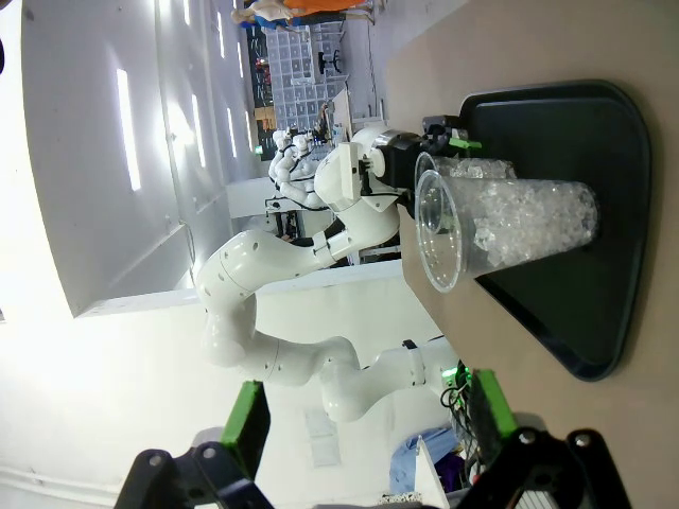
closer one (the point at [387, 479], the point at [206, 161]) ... point at [387, 479]
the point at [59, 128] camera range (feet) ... 6.4
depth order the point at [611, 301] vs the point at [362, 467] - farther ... point at [362, 467]
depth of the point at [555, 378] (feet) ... 1.2
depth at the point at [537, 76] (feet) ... 1.0
